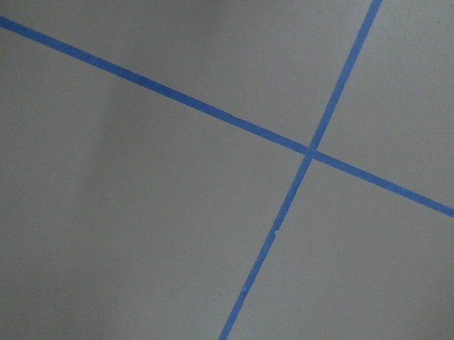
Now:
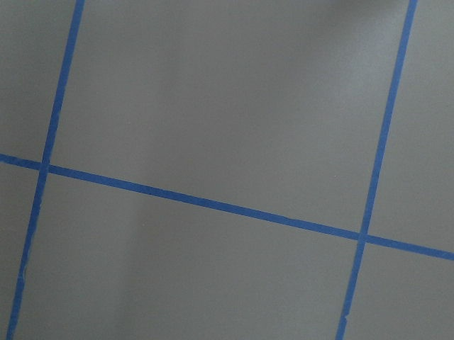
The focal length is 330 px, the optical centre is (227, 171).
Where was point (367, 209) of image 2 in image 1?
[323, 123]
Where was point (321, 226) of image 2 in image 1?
[269, 132]
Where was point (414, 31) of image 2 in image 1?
out of view
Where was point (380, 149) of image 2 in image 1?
[352, 57]
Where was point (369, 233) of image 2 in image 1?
[318, 149]
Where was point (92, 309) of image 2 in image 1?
[3, 176]
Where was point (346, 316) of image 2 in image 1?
[275, 232]
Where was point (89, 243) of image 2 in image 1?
[5, 102]
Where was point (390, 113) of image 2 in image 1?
[372, 18]
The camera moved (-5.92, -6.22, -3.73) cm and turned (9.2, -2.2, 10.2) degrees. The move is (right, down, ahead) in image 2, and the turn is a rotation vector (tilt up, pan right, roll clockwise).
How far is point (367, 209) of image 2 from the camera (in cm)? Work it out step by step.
Same point in image 1: (323, 123)
Lens distortion: small
Corrected for the turn = (323, 123) rotated by (-9.2, 2.2, -10.2) degrees = (330, 159)
Parallax in y = 159 - 209 = -50 px
Pixels from centre = 159 - 171 = -12 px
Depth = (focal length * move down - pixels from centre * move ahead) / parallax = (330 * (-6.22) - (-12) * (-3.73)) / (-50) = (-2052.6 - 44.76) / (-50) = -2097.36 / (-50) = 41.9 cm
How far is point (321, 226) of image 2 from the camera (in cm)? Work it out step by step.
Same point in image 1: (269, 132)
Lens distortion: small
Corrected for the turn = (269, 132) rotated by (-9.2, 2.2, -10.2) degrees = (279, 177)
Parallax in y = 177 - 226 = -49 px
Pixels from centre = 177 - 171 = 6 px
Depth = (focal length * move down - pixels from centre * move ahead) / parallax = (330 * (-6.22) - 6 * (-3.73)) / (-49) = (-2052.6 - (-22.38)) / (-49) = -2030.22 / (-49) = 41.4 cm
